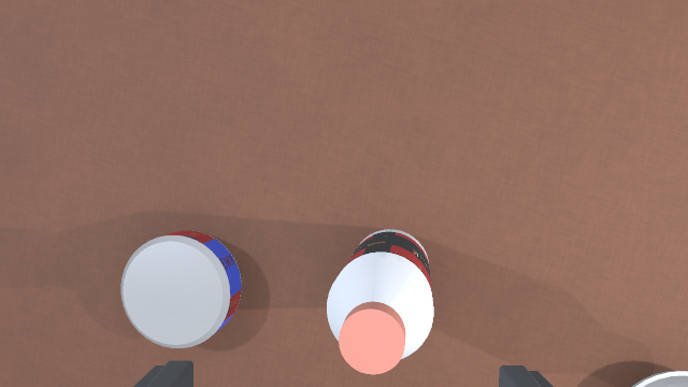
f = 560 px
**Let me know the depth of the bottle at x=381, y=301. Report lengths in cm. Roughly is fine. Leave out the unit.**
27

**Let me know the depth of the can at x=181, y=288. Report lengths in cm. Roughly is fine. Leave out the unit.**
41

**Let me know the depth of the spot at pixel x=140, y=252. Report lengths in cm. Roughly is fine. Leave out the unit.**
41

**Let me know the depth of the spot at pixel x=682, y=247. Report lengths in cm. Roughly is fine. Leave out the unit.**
39

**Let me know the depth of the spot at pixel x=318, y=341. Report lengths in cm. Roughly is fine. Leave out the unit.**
43

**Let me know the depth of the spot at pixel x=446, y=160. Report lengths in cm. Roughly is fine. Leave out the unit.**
41

